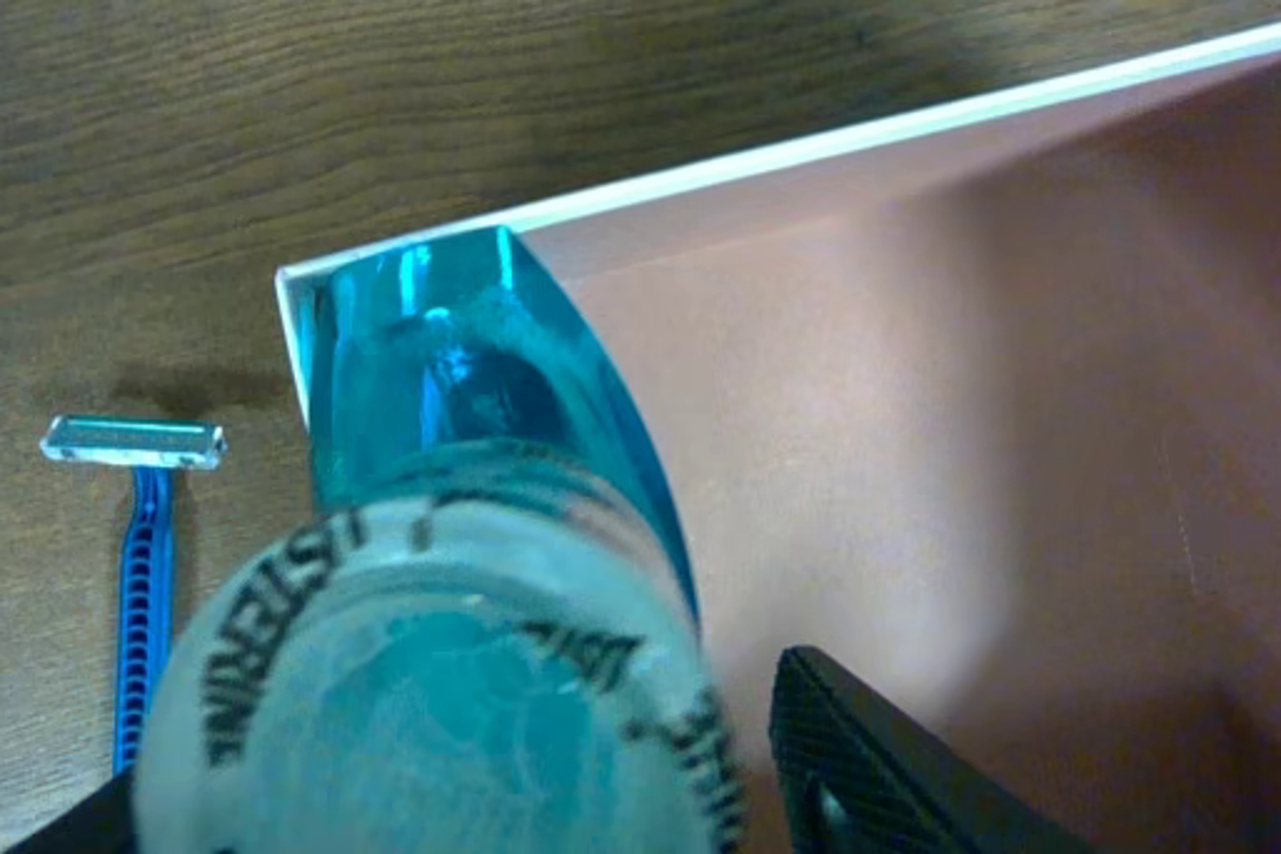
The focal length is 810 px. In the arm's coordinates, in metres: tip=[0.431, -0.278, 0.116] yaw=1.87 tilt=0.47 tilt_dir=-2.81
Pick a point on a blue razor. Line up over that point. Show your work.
Blue razor: pixel (156, 445)
Spot straight below the gripper: (545, 692)
Gap right in the picture ≈ -0.099 m
Gap up in the picture ≈ 0.024 m
Picture right, in the arm's axes = (cos(yaw), sin(yaw)) = (cos(1.87), sin(1.87)) = (-0.295, 0.956)
Picture up, in the arm's axes = (-sin(yaw), cos(yaw)) = (-0.956, -0.295)
Move = gap right · picture right + gap up · picture up = -0.099 · (-0.295, 0.956) + 0.024 · (-0.956, -0.295) = (0.006, -0.102) m
Goal = tip + move = (0.431, -0.278) + (0.006, -0.102) = (0.437, -0.380) m
Distance to move = √(0.006² + (-0.102)²) = 0.102 m
Lined up already (within 0.02 m)? 0.102 ≥ 0.02, so no
